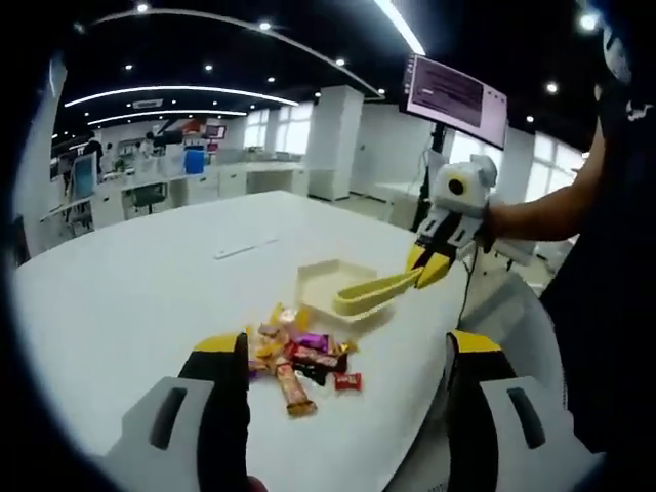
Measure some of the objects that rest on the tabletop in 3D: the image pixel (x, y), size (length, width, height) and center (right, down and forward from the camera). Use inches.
1. wrapped candy bar: [298, 405], [3.3, 1.3, 0.6], [-2.1, 7.6, 9.6] in
2. wrapped candy bar: [342, 381], [1.4, 0.7, 0.6], [0.9, 7.7, 10.3] in
3. wrapped candy bar: [295, 320], [2.6, 1.5, 1.1], [-2.7, 5.1, 14.3] in

